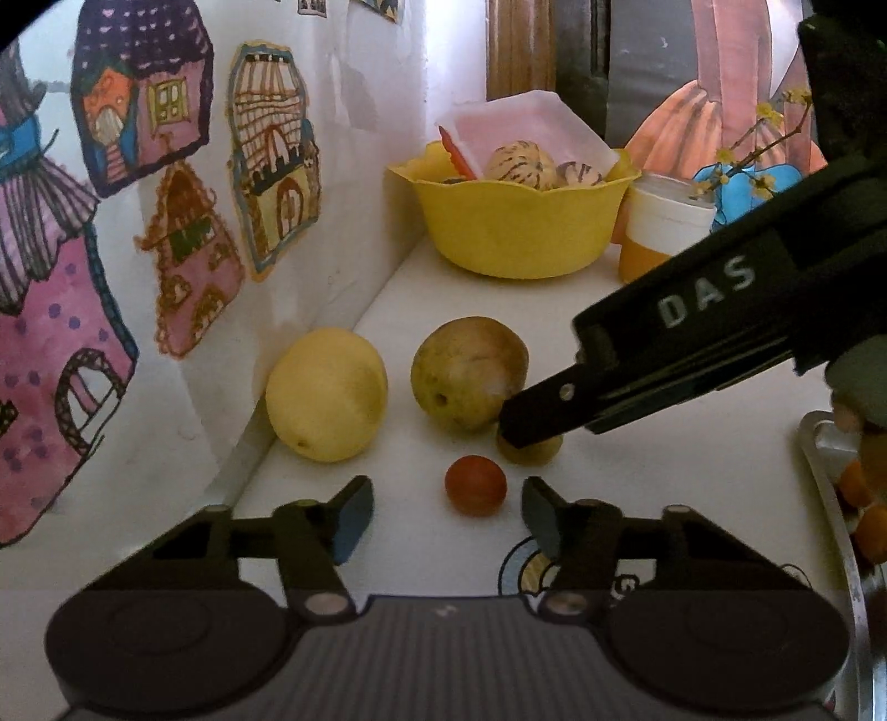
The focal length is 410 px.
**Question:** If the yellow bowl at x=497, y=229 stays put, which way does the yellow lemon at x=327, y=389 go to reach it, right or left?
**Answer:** right

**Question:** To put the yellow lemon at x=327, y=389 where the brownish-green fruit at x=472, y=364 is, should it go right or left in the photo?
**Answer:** right

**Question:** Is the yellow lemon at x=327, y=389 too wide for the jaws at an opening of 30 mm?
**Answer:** Yes.

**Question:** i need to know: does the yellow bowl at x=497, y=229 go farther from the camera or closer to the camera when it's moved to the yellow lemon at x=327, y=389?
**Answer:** closer

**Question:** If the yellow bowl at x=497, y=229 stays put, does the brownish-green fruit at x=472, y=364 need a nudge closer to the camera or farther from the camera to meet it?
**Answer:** farther

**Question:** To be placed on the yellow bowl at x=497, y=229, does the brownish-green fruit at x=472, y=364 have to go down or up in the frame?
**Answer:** up

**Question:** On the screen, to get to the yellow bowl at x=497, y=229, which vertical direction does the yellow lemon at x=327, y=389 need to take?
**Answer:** up

